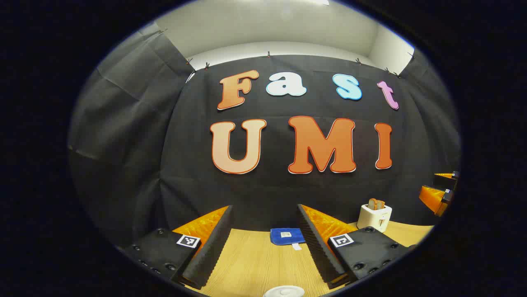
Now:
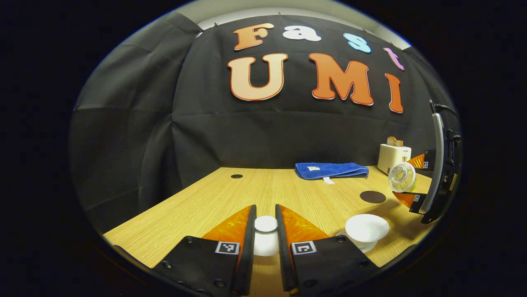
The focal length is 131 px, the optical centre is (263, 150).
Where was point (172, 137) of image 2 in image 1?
[160, 192]
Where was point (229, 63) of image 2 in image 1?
[212, 127]
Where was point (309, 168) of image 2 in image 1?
[282, 234]
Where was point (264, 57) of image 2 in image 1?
[243, 124]
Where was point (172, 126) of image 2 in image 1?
[160, 183]
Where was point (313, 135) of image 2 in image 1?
[288, 205]
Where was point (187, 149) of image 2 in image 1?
[174, 205]
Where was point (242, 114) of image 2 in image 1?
[221, 182]
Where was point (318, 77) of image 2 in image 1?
[296, 149]
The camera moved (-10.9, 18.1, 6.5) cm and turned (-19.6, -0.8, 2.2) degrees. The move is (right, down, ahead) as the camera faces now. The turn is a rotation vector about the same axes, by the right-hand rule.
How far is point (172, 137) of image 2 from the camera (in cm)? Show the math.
Same point in image 1: (160, 192)
Lens distortion: too large to triangulate
Depth: about 57.0 cm
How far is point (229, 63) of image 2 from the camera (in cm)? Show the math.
Same point in image 1: (212, 127)
Lens distortion: too large to triangulate
Depth: about 58.1 cm
